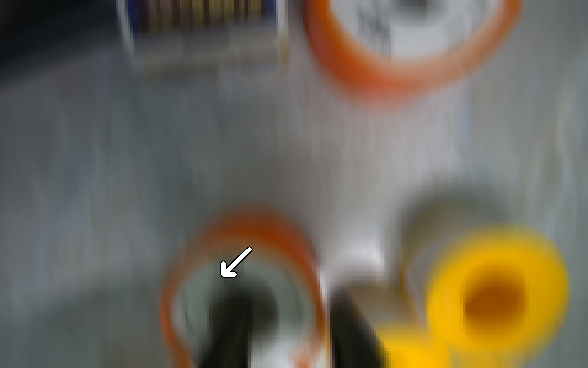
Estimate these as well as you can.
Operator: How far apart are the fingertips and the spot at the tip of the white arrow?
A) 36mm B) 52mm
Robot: A
